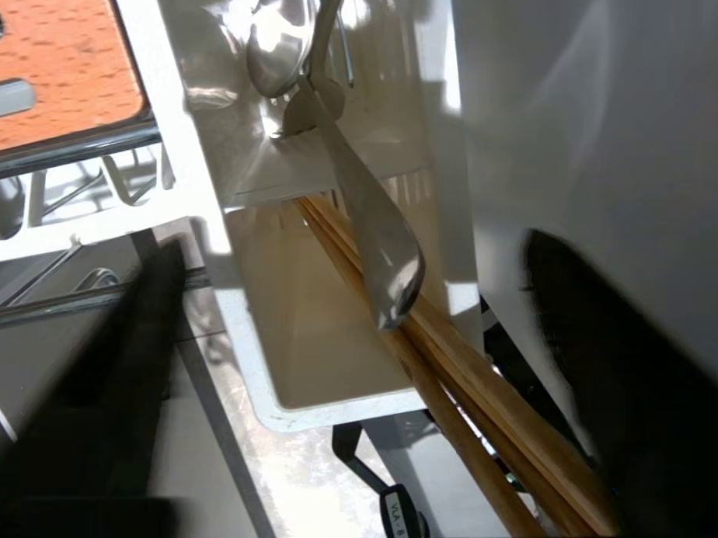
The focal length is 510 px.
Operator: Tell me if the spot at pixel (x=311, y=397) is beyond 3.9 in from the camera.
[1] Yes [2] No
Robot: [1] Yes
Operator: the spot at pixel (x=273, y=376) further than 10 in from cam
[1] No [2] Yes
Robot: [1] No
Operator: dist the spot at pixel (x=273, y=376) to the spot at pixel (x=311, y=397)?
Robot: 0.7 in.
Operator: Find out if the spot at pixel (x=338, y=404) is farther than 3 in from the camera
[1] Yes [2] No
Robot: [1] Yes
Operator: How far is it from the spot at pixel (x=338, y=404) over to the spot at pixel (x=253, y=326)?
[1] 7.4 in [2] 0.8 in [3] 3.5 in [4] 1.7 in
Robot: [4] 1.7 in
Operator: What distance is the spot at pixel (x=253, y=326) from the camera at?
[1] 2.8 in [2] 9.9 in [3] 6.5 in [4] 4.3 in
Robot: [3] 6.5 in
